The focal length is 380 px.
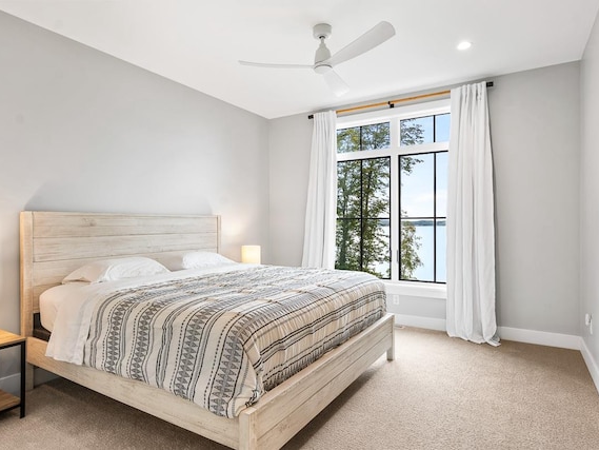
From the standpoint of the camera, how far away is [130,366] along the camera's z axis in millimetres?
2028

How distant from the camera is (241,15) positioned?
2.76m

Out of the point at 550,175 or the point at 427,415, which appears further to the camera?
the point at 550,175

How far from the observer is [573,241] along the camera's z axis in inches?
141

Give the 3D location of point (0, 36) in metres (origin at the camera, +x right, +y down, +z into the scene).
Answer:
(-2.11, -1.33, 2.69)

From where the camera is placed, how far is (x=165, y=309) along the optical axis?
2.03m

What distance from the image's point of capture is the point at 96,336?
222cm

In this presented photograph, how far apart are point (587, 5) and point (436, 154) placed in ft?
6.28

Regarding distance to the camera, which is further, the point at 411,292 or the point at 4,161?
the point at 411,292

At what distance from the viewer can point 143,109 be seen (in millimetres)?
3691

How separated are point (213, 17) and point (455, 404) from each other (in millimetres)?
3196

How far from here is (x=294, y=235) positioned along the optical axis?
529 centimetres

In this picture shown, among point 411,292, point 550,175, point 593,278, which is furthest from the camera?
point 411,292

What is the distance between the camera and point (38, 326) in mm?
2806

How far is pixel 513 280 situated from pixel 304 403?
2.81 metres

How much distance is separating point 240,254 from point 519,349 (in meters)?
3.23

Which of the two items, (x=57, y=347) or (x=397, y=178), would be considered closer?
(x=57, y=347)

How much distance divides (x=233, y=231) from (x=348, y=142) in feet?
6.17

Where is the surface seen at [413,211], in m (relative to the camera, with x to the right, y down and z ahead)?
(1.35, -0.16, 4.53)

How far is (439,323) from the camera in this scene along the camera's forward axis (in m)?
4.24

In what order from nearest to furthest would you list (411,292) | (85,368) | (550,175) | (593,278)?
1. (85,368)
2. (593,278)
3. (550,175)
4. (411,292)

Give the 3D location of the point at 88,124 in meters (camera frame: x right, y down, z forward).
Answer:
(-1.79, -0.85, 3.23)

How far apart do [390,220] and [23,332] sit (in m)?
3.73
